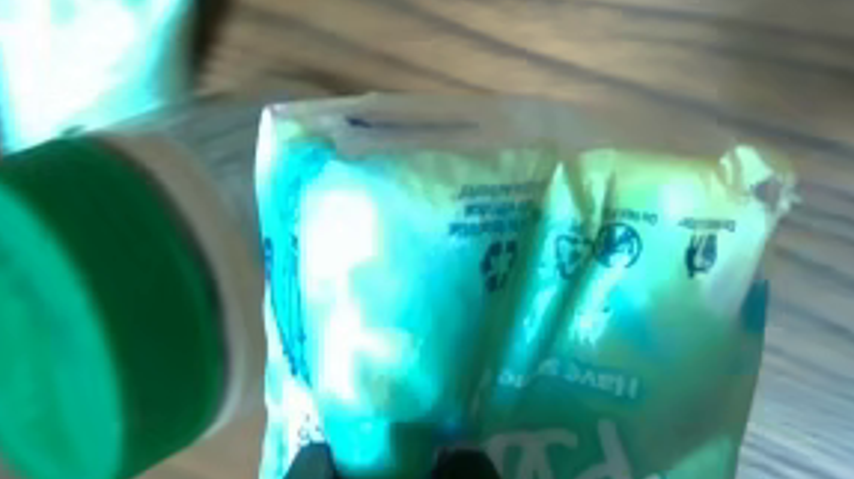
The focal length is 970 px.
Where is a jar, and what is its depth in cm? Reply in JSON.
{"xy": [96, 284], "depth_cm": 15.9}
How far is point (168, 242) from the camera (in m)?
0.17
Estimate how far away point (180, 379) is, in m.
0.17
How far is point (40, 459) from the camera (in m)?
0.18
